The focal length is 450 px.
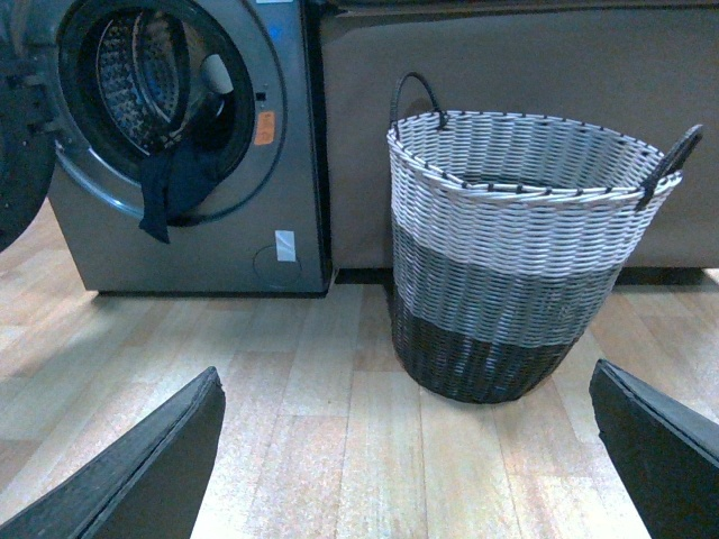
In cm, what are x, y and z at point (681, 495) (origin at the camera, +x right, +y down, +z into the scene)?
(5.6, 3.8, 7.7)

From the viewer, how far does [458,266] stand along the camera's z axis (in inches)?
26.34

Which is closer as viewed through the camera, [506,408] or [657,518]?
[657,518]

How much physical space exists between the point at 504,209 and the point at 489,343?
0.238 meters

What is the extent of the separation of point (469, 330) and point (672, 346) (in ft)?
1.691

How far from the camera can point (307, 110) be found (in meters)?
0.847

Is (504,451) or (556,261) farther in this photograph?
(504,451)

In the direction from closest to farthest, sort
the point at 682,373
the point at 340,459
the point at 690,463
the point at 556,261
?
the point at 690,463 < the point at 556,261 < the point at 340,459 < the point at 682,373

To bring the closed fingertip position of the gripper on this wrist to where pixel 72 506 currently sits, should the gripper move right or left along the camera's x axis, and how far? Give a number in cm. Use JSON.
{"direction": "left", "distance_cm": 4.9}

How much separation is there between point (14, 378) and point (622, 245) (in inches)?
44.31

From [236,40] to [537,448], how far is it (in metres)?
0.869

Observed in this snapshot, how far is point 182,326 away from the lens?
3.321ft

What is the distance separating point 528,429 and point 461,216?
399mm

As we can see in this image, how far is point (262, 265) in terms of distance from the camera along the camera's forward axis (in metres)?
1.043

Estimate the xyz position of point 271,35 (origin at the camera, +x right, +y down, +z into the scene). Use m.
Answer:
(-0.155, -0.420, 0.778)

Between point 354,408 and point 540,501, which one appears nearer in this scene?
point 540,501

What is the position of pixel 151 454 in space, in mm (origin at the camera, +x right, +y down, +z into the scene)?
(-35, 30, 74)

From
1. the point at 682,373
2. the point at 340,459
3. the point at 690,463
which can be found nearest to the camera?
the point at 690,463

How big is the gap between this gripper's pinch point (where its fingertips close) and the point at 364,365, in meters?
0.828

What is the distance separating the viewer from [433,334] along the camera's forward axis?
77.7cm

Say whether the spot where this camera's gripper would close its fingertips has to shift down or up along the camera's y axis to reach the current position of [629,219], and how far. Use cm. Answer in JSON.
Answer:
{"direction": "up", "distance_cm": 9.7}

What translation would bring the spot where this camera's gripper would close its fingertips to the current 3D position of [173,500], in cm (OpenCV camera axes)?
(-4.2, 1.8, -2.0)

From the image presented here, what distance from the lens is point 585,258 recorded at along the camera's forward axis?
618 millimetres

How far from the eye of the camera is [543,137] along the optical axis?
0.858 meters

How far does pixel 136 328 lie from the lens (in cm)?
100.9

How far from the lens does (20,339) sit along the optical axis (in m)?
0.983

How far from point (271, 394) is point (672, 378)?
76.7 centimetres
